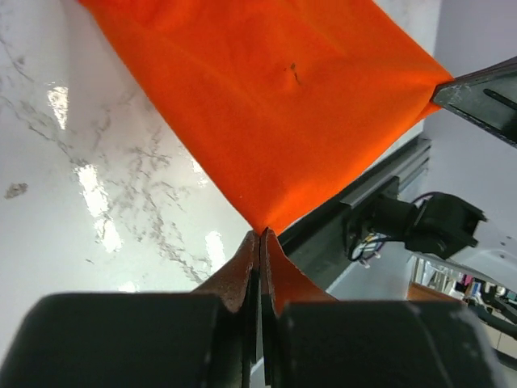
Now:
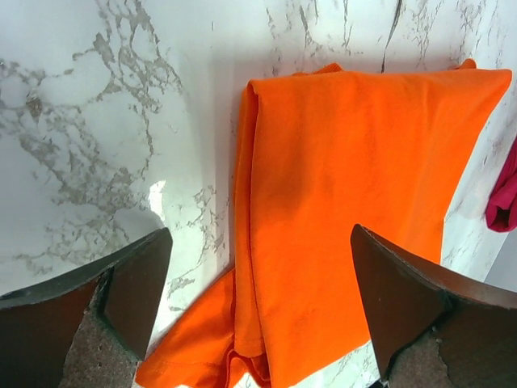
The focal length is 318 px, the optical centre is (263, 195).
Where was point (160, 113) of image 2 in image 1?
out of view
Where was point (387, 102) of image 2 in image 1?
out of view
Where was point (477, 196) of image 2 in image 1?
out of view
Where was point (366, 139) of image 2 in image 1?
out of view
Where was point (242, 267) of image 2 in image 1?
out of view
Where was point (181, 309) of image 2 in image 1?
out of view
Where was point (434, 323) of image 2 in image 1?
on the gripper
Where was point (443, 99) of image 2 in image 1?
out of view
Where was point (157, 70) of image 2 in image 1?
out of view
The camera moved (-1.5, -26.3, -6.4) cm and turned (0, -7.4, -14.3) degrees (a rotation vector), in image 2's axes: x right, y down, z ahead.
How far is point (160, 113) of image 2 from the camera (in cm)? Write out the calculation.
Same point in image 1: out of view, so can't triangulate
Depth by eye ≈ 13.0 cm
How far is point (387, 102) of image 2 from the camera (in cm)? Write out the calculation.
Same point in image 1: out of view, so can't triangulate
Depth by eye ≈ 16.2 cm
